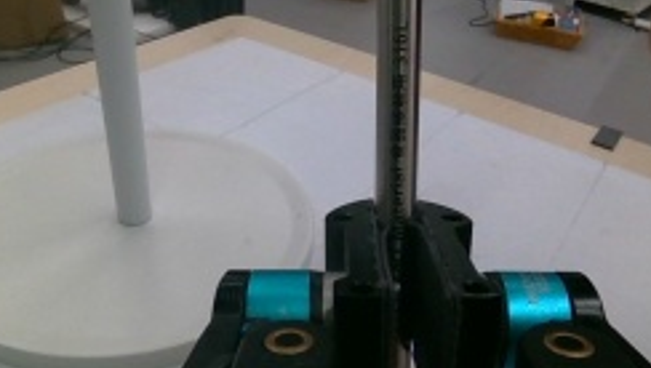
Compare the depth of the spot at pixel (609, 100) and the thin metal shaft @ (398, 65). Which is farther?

the spot at pixel (609, 100)

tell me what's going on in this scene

a black gripper with teal parts is holding a shiny metal rod upright over a table with a white surface and wooden edges. to the left there's a round whitish disc with a pale post standing on it. behind the table you can see a grey floor with some cables and a small orange-brown tray of stuff.

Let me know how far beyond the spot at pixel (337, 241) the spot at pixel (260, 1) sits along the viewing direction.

~2.833 m

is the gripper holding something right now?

yes, it has a shiny metal rod between its fingers.

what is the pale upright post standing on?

the round whitish disc

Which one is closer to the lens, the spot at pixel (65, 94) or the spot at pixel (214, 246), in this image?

the spot at pixel (214, 246)

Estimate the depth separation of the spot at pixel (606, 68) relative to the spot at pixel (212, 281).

~2.281 m

